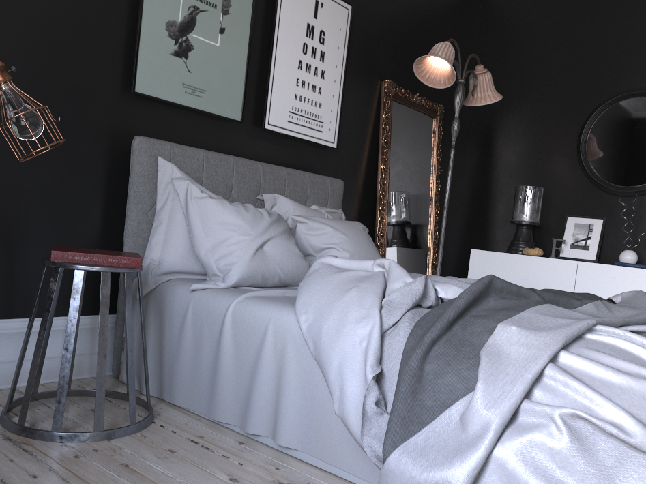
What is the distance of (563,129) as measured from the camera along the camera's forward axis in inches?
220

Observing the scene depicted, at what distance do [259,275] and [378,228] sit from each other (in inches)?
83.2

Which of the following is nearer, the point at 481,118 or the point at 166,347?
the point at 166,347

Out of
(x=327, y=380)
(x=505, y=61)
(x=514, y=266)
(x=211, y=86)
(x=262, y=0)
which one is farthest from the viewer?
(x=505, y=61)

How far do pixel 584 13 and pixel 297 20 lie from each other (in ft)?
9.74

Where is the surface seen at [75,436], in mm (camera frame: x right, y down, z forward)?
(-949, 746, 2301)

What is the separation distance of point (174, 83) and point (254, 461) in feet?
7.00

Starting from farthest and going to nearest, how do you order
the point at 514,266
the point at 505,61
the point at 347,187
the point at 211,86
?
the point at 505,61 → the point at 514,266 → the point at 347,187 → the point at 211,86

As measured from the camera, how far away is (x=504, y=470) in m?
1.56

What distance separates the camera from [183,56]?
3437 millimetres

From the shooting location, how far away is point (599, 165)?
17.5 feet

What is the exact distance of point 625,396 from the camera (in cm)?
162

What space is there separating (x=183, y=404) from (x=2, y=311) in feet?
3.17

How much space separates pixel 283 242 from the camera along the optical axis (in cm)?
318

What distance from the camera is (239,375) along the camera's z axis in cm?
259

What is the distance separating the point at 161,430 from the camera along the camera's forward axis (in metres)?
2.53

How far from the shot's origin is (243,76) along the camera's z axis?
12.4 ft

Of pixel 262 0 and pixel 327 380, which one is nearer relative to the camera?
pixel 327 380

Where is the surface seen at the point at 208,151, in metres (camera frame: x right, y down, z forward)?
(-0.66, -0.52, 3.53)

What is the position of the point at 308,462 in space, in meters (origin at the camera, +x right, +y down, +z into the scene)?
(-0.06, 0.86, 2.33)

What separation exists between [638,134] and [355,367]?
4250 millimetres

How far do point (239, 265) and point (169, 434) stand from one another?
2.77ft

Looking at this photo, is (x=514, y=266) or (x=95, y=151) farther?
(x=514, y=266)
